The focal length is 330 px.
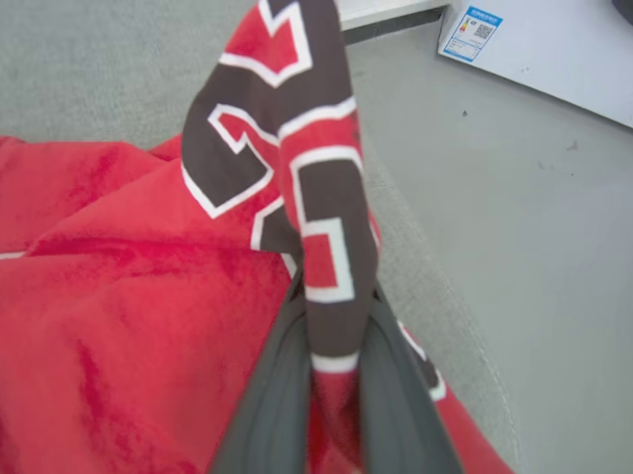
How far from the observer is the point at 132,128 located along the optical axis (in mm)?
181

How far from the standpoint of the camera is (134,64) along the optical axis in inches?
7.78

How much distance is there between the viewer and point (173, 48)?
0.682ft

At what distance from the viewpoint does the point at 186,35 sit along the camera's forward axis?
8.44 inches

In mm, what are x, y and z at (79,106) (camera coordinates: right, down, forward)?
(-133, -73, 181)

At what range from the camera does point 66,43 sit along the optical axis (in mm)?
197

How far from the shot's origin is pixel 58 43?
0.644ft

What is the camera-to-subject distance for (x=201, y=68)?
0.204 meters

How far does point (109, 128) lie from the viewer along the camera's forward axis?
17.9 centimetres

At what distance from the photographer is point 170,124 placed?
18.5cm
